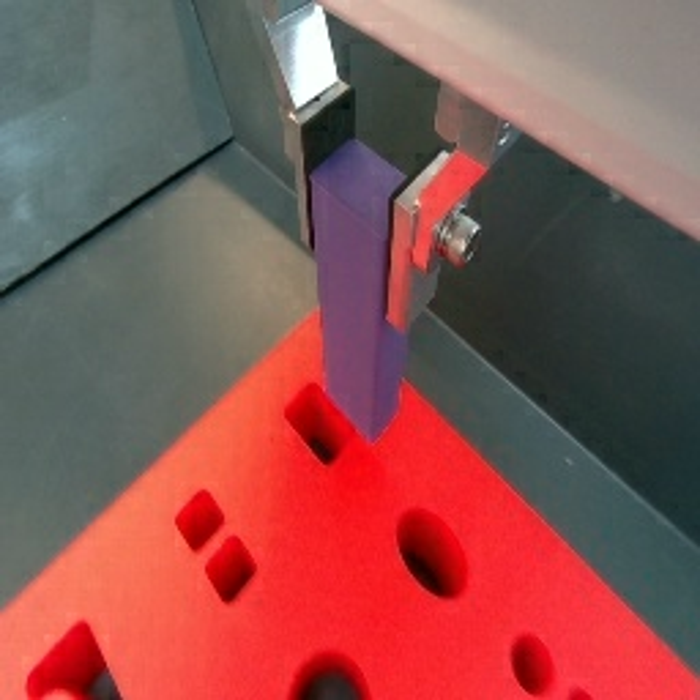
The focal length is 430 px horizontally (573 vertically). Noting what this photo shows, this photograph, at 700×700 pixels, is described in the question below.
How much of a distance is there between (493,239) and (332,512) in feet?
0.57

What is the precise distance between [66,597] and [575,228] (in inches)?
11.70

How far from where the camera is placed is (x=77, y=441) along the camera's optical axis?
0.27 meters

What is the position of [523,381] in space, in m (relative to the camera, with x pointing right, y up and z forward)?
(0.127, -0.017, 0.298)

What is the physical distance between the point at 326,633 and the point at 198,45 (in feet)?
1.34

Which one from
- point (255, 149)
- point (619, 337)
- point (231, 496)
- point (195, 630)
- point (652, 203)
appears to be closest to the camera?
point (652, 203)

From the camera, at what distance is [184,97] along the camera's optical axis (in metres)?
0.40

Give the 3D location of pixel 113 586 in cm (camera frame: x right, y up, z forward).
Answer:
(-10.2, -7.9, 18.8)

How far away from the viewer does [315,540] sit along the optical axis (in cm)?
20.0

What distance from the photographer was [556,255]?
25.9cm

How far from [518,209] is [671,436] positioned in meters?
0.13

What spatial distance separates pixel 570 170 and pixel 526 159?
2.5cm

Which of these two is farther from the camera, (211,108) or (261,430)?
(211,108)

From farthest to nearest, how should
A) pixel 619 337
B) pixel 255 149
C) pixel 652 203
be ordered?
pixel 255 149
pixel 619 337
pixel 652 203

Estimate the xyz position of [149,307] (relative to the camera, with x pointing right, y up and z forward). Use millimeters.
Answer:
(-148, 24, 326)

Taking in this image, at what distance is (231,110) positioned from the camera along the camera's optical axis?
0.42 m

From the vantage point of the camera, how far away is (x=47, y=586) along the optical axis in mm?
188

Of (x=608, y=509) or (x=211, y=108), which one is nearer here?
(x=608, y=509)

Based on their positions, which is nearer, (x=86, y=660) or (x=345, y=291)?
(x=345, y=291)

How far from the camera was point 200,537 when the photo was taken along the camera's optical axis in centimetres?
22.0

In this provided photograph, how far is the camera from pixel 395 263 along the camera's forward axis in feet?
0.41

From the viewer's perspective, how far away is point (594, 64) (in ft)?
0.20

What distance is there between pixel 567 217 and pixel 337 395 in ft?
0.53
